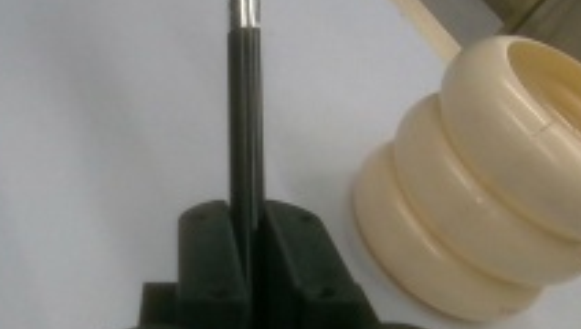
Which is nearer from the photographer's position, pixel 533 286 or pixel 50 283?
pixel 50 283

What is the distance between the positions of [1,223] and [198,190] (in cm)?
8.8

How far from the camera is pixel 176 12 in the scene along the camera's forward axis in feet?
1.122

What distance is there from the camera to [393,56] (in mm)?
445

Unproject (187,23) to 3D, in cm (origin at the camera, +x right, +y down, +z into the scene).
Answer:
(-5.9, -8.0, 33.9)

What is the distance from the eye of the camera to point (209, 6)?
1.192 feet

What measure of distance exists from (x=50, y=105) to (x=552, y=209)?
20.2 centimetres

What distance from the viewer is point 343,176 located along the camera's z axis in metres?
0.321

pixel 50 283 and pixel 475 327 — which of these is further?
pixel 475 327

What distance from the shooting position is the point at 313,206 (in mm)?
292

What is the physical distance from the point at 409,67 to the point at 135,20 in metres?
0.210

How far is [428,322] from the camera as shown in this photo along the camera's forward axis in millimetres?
281

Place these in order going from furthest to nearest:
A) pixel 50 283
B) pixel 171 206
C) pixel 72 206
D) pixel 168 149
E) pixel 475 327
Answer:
pixel 475 327 > pixel 168 149 > pixel 171 206 > pixel 72 206 > pixel 50 283

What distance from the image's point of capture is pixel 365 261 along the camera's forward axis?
0.286 m

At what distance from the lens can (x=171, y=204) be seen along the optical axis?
246 mm

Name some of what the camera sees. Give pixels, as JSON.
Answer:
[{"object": "thin black stick", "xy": [239, 89]}]

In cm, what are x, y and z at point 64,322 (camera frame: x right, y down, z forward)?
(-7.5, 5.2, 18.6)

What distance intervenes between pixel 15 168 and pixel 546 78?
239mm
